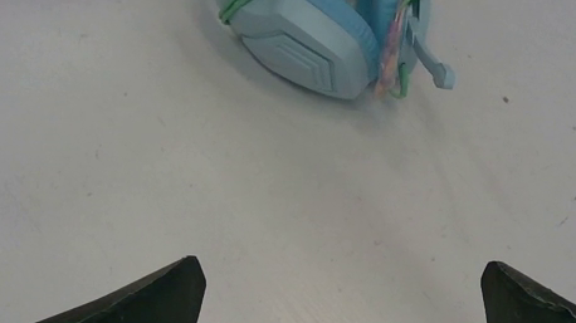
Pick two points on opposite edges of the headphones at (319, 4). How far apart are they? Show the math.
Actual size ≈ 16.2 cm
Endpoints: (218, 4), (430, 4)
Size in the image = 430 − 218 = 212 px
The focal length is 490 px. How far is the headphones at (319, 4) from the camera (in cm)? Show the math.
Distance from the camera = focal length × actual size ÷ size in the image = 490 × 16.2 ÷ 212 = 37.4 cm
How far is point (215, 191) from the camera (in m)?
0.381
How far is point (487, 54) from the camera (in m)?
0.482
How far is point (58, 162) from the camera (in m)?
0.366
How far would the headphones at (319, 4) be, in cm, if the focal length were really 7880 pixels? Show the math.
Distance from the camera = focal length × actual size ÷ size in the image = 7880 × 16.2 ÷ 212 = 602.2 cm
